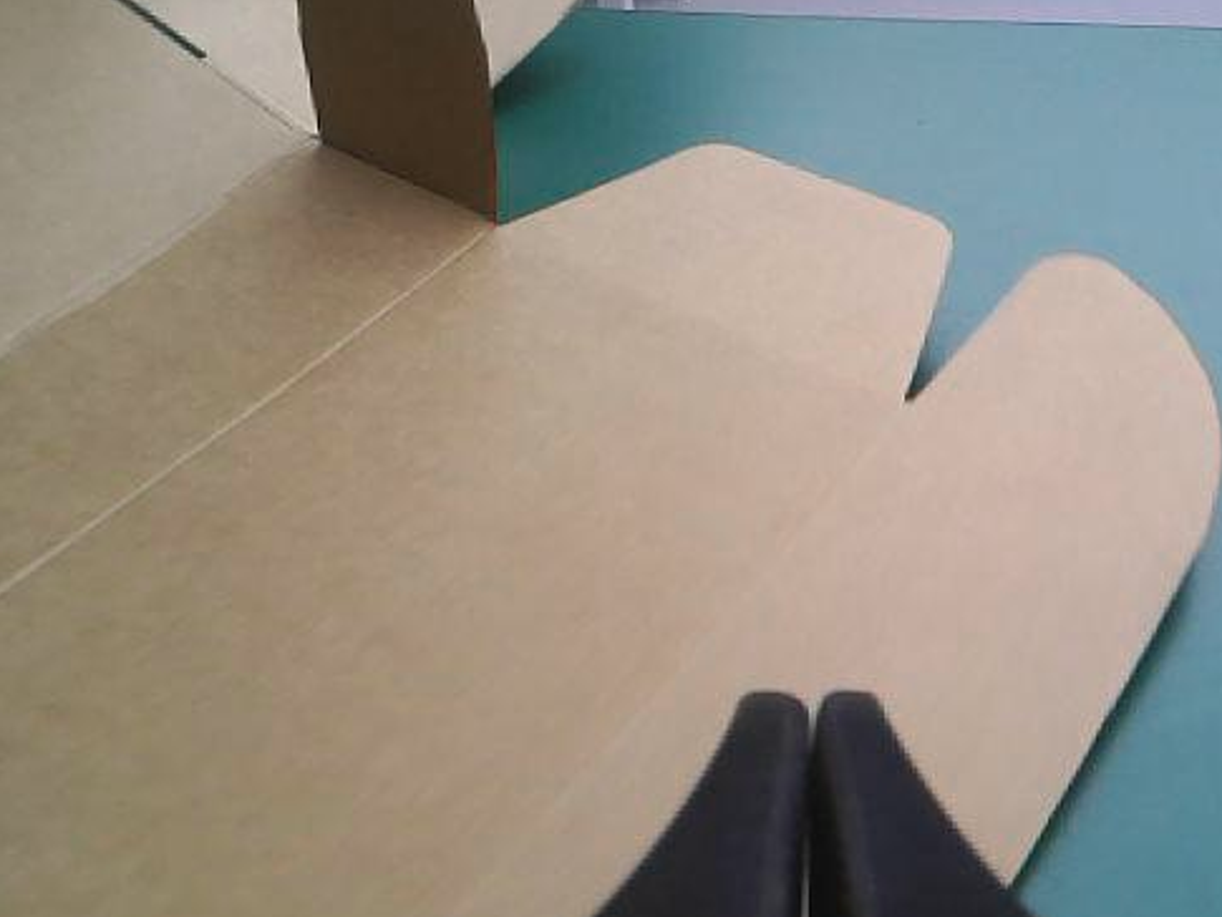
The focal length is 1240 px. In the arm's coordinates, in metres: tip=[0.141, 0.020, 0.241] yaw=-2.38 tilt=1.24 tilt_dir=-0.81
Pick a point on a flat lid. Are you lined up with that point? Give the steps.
Flat lid: at (495, 563)
Where the gripper would land, going straight down: below the image
Gap right in the image ≈ -0.087 m
Gap up in the image ≈ 0.183 m
Image right, in the arm's axes = (cos(yaw), sin(yaw)) = (cos(-2.38), sin(-2.38)) = (-0.724, -0.690)
Image up, in the arm's axes = (-sin(yaw), cos(yaw)) = (0.690, -0.724)
Move = gap right × image right + gap up × image up = -0.087 × (-0.724, -0.690) + 0.183 × (0.690, -0.724) = (0.189, -0.072) m
Goal = tip + move = (0.141, 0.020) + (0.189, -0.072) = (0.330, -0.052) m
Distance to move = √(0.189² + (-0.072)²) = 0.202 m
Lined up (within 0.02 m)? 0.202 ≥ 0.02, so no
